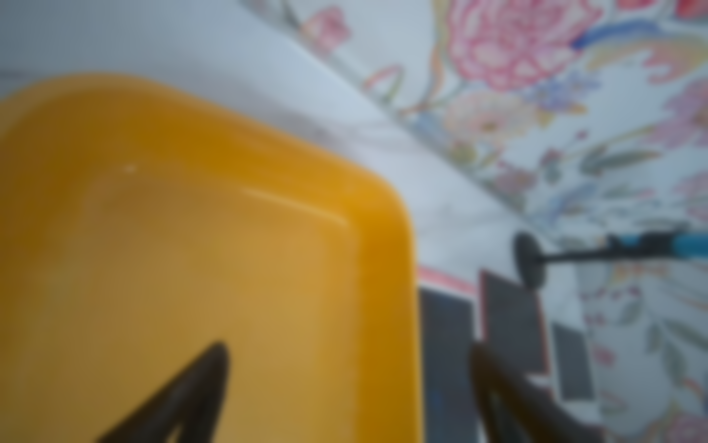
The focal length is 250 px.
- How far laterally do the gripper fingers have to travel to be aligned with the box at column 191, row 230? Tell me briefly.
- From here, 11.7 centimetres to the left.
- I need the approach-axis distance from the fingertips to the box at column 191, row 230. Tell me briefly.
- 9.7 centimetres forward.
